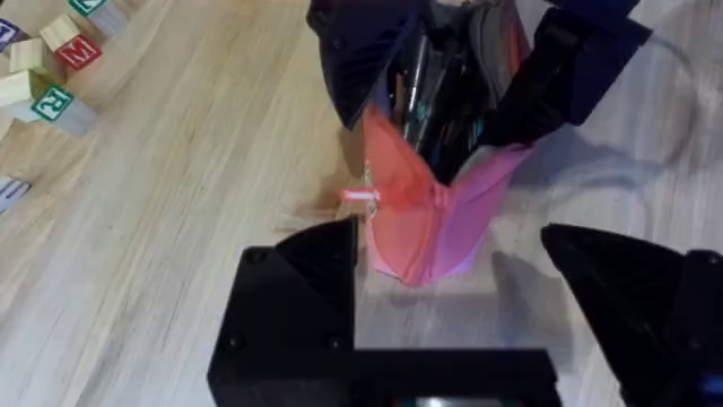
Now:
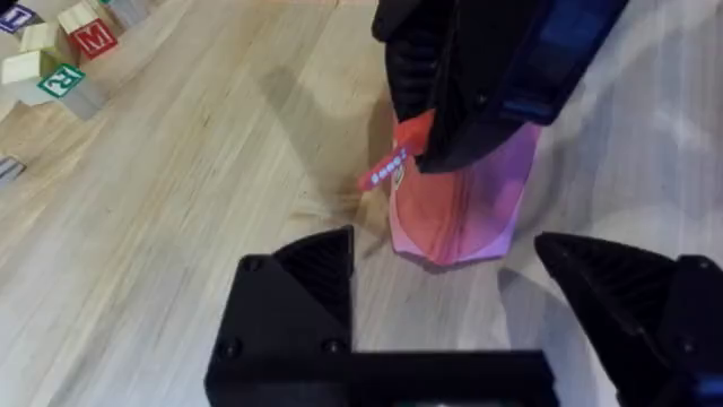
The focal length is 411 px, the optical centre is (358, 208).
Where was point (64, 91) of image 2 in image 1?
[56, 114]
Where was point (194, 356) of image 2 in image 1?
[195, 358]
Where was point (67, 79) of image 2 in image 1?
[57, 102]
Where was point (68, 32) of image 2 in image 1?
[52, 49]
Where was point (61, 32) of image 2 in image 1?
[46, 49]
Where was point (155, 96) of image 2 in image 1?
[142, 110]
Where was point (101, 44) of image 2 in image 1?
[85, 56]
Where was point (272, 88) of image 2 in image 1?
[252, 100]
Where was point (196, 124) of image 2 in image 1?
[182, 140]
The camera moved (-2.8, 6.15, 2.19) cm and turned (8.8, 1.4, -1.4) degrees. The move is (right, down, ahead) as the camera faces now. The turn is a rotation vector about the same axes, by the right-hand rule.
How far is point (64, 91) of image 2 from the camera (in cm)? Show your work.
In image 1: (56, 114)
Lens distortion: small
Without the rotation = (56, 114) rotated by (-8.8, -1.4, 1.4) degrees = (50, 170)
Parallax in y = 170 - 91 = 79 px
Pixels from centre = 170 - 208 = -38 px
Depth = (focal length * move down - pixels from centre * move ahead) / parallax = (411 * 6.15 - (-38) * 2.19) / 79 = (2527.65 - (-83.22)) / 79 = 2610.87 / 79 = 33.0 cm
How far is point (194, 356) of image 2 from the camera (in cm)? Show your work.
In image 1: (195, 358)
Lens distortion: small
Without the rotation = (195, 358) rotated by (-8.8, -1.4, 1.4) degrees = (166, 432)
Parallax in y = 432 - 356 = 76 px
Pixels from centre = 432 - 208 = 224 px
Depth = (focal length * move down - pixels from centre * move ahead) / parallax = (411 * 6.15 - 224 * 2.19) / 76 = (2527.65 - 490.56) / 76 = 2037.09 / 76 = 26.8 cm
